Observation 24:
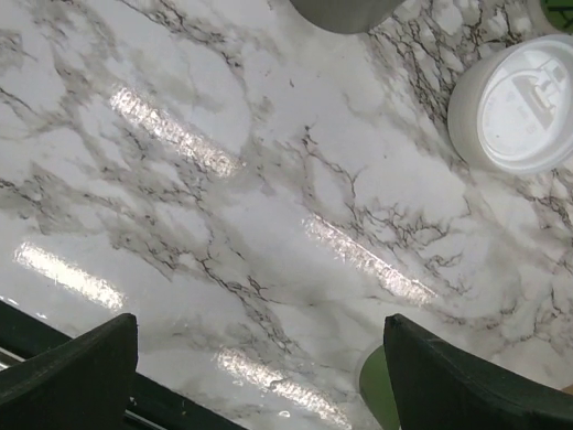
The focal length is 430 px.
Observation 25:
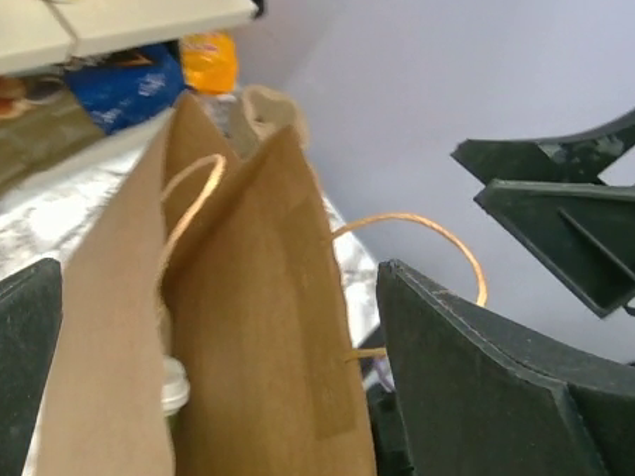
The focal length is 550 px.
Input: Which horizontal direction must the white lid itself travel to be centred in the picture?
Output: right
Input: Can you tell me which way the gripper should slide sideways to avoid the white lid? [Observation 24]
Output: left
